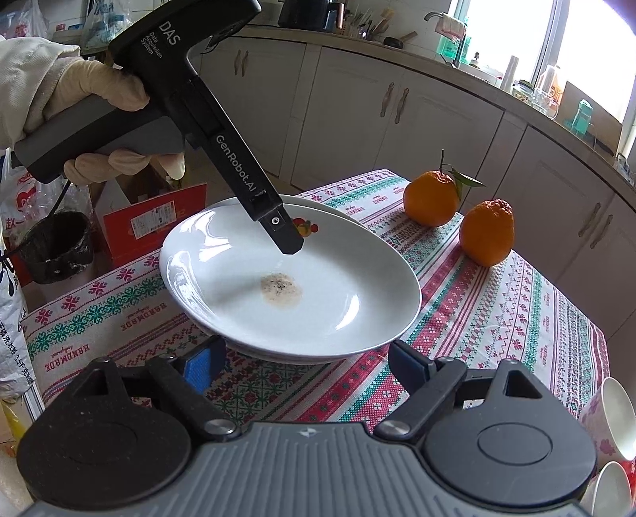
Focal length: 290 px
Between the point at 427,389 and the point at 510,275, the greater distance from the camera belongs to the point at 510,275.
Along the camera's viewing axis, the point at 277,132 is 131.2 cm out.
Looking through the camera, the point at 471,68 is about 100.8 cm away.
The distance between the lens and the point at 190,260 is 18.7 cm.
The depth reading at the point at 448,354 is 24.0 cm.
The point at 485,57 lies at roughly 96.3 cm from the camera.
